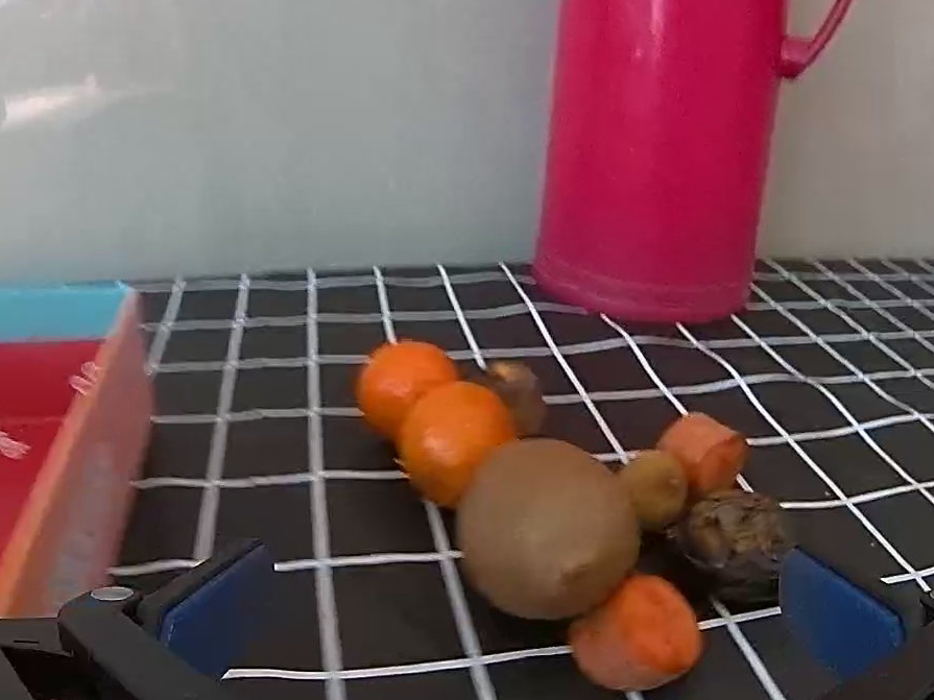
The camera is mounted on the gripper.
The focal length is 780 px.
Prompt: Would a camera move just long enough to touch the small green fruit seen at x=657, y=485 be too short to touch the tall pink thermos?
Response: yes

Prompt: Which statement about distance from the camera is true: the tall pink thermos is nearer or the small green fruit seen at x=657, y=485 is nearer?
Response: the small green fruit is nearer

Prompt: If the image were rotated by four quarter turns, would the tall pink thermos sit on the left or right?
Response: right

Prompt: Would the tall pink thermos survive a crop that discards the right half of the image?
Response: no

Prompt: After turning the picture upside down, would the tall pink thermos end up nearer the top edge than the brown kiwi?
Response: no

